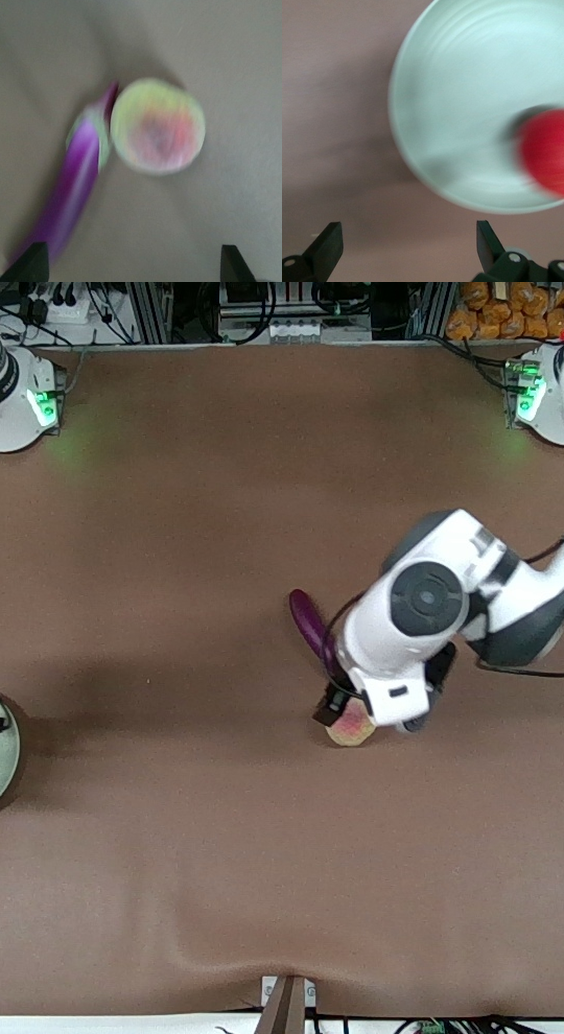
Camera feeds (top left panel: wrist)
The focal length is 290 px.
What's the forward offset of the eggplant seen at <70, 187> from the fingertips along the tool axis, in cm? 9.9
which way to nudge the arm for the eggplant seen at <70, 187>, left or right left
